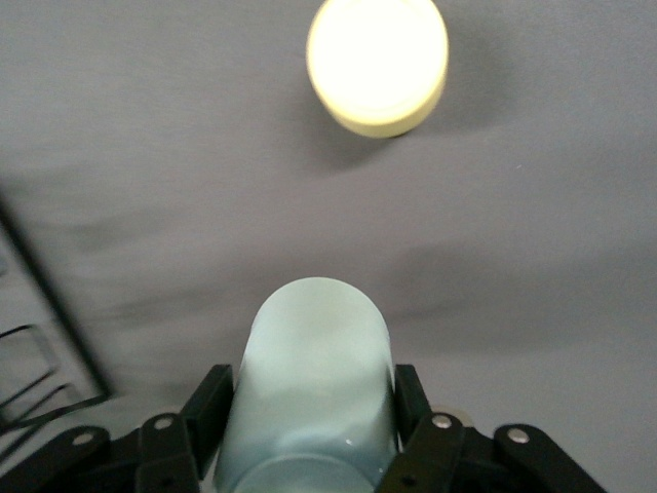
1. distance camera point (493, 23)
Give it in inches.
Point (493, 23) lies at roughly 8.7 inches from the camera.
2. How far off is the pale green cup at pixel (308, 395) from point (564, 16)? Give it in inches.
A straight line from point (564, 16) to the pale green cup at pixel (308, 395) would be 9.4 inches long.
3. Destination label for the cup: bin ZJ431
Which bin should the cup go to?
Bin ZJ431
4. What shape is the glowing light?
Round, like a short disc
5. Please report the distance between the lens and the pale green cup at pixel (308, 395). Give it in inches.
In camera coordinates, the pale green cup at pixel (308, 395) has a depth of 4.9 inches.
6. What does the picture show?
A black gripper holds a pale, bluish-green cup-like object in front of a plain grey surface, with a glowing round light above and a dark wire frame at the left.
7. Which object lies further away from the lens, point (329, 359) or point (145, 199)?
For point (329, 359) versus point (145, 199), the deeper object is point (145, 199).
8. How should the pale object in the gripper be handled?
Hold it gently by its sides with light, even pressure so it isn't squashed or dropped.
